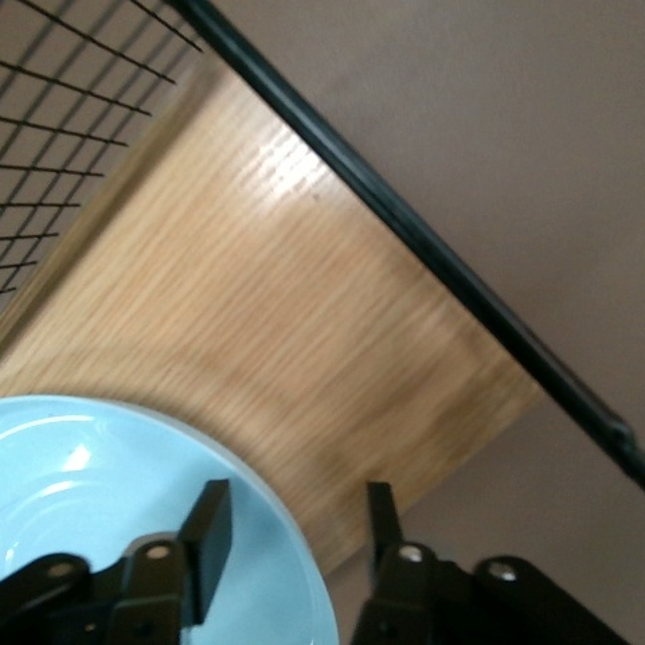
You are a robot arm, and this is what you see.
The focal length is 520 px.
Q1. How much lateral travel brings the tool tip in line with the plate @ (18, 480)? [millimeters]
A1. Left 104 mm

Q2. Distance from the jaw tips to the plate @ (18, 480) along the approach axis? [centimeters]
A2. About 2.4 cm

